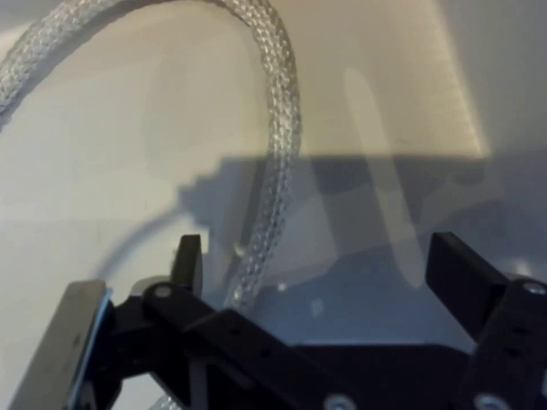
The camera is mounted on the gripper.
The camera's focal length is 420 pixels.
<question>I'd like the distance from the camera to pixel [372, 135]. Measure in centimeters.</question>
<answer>Its depth is about 20.1 cm.</answer>
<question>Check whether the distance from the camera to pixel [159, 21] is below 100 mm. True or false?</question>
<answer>False</answer>
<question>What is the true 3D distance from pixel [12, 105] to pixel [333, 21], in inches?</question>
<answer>Around 6.4 in, point to point.</answer>
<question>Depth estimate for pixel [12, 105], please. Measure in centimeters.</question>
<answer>Its depth is about 20.0 cm.</answer>
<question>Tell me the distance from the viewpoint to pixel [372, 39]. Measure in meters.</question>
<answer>0.200 m, roughly.</answer>
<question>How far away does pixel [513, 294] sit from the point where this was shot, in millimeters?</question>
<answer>It's roughly 111 mm from the lens.</answer>
